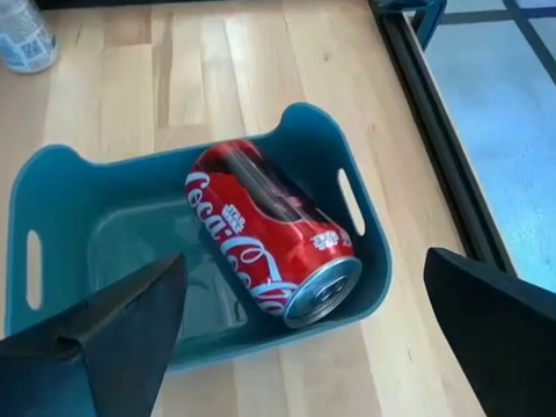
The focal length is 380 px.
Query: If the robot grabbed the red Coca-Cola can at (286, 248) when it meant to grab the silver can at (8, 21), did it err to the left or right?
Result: right
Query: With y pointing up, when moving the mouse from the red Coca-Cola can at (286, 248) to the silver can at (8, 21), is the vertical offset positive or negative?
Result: positive
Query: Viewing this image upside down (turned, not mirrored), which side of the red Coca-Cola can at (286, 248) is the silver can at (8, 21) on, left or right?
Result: right
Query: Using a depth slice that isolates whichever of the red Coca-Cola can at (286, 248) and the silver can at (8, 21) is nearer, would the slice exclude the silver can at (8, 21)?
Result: yes
